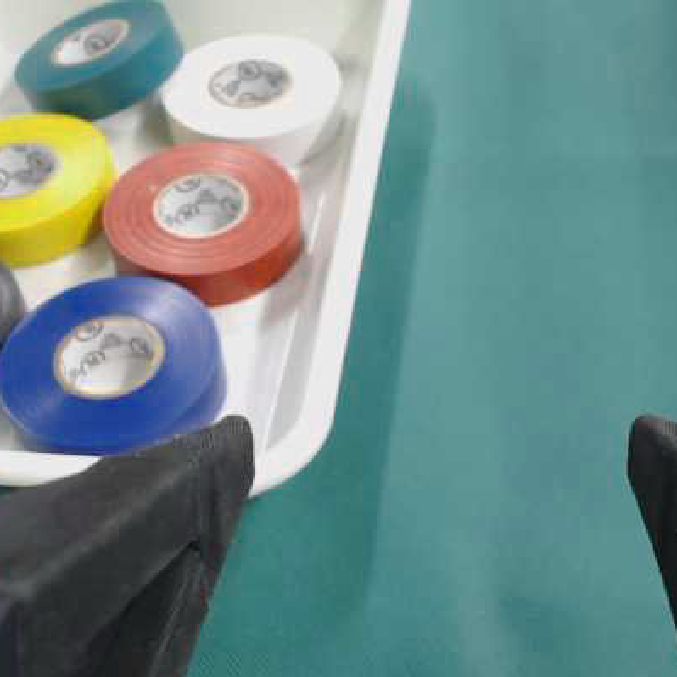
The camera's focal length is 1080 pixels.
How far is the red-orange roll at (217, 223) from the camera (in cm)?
41.0
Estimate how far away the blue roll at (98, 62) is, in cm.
45.9
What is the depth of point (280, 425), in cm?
36.8
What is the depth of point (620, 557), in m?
0.337
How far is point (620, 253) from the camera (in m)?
0.424
